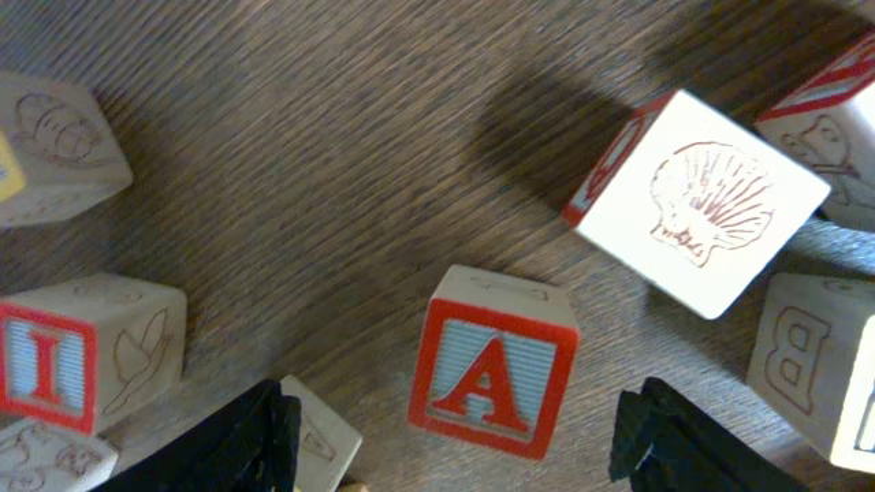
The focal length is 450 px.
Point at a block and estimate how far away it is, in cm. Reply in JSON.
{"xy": [693, 200], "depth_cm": 7.8}
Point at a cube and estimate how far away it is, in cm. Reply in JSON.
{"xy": [92, 330], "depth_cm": 10.5}
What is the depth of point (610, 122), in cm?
10.6
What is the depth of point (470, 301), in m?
0.073
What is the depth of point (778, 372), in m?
0.097
